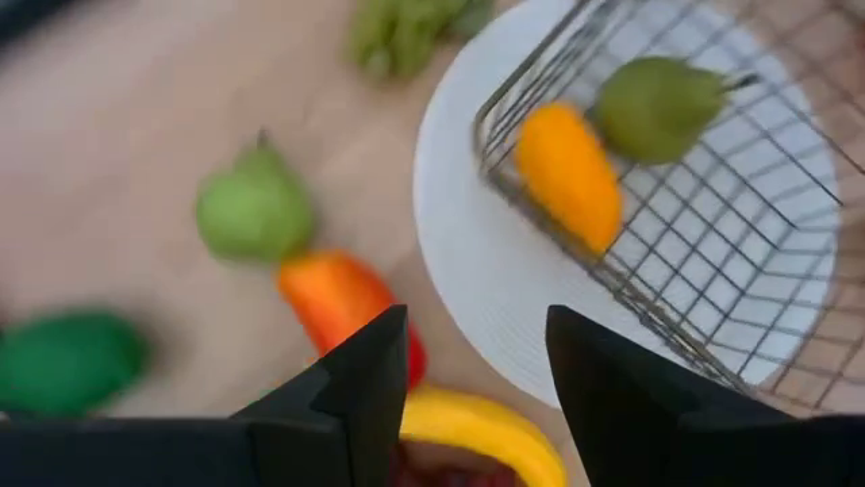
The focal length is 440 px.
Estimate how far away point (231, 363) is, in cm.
31.6
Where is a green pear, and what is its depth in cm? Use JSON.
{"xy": [662, 100], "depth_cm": 29.7}
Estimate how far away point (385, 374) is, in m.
0.078
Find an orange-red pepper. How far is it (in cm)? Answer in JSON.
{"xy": [338, 295], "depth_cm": 27.7}
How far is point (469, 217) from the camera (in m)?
0.343
